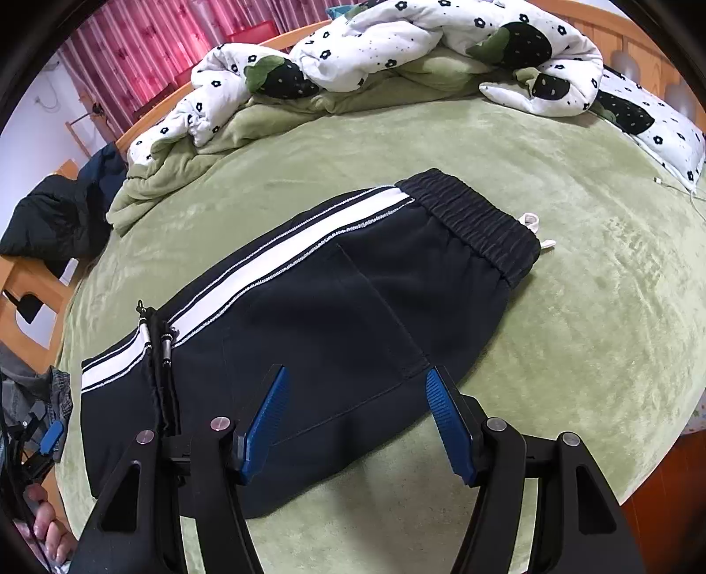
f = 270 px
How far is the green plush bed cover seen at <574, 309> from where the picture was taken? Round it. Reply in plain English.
Maybe 19 centimeters.
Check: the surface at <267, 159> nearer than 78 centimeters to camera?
Yep
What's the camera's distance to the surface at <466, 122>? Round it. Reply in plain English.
Roughly 39 centimeters from the viewpoint.
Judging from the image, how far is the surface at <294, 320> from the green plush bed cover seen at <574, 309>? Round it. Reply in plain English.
Around 26 centimeters.
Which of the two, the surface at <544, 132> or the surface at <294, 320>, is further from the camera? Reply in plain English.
The surface at <544, 132> is deeper.
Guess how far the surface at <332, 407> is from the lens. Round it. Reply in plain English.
The surface at <332, 407> sits about 20 centimeters away.
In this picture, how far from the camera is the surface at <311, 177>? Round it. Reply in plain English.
It's 39 centimeters away.
